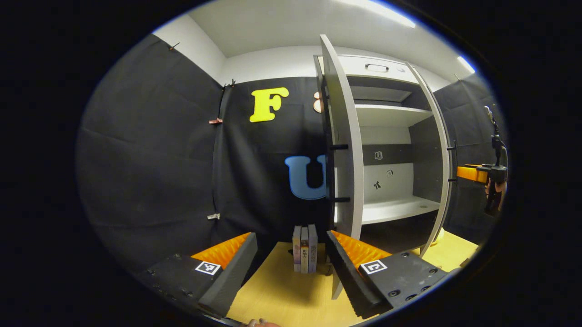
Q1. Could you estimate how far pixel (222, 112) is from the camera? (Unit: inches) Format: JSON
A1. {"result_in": 36.1}

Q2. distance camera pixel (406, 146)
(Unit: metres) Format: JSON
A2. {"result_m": 0.628}

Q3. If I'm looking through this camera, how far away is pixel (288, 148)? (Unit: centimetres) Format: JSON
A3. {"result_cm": 90.8}

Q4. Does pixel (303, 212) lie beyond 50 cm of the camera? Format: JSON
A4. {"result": true}

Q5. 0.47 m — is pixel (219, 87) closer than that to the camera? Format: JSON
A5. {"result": false}

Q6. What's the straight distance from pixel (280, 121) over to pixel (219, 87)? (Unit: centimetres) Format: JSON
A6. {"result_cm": 60.0}

